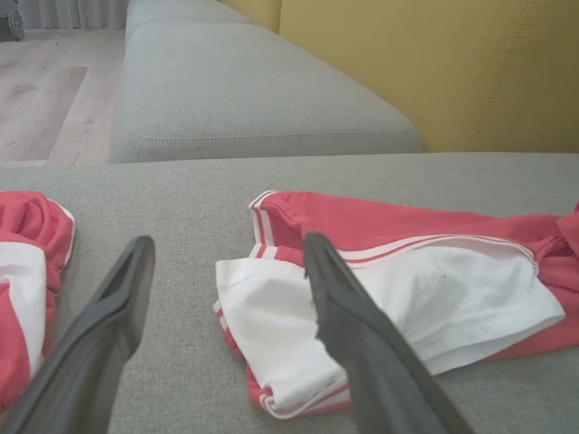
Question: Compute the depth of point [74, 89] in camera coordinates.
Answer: The depth at point [74, 89] is 1.712 m.

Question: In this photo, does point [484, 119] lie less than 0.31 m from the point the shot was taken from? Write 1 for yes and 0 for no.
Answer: 0

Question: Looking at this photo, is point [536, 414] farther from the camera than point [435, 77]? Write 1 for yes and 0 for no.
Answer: 0

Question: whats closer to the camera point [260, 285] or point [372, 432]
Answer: Comparing point [260, 285] and point [372, 432], the smaller distance from the camera belongs to point [372, 432].

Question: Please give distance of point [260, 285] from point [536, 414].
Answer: Going straight from point [260, 285] to point [536, 414] covers 0.170 m.

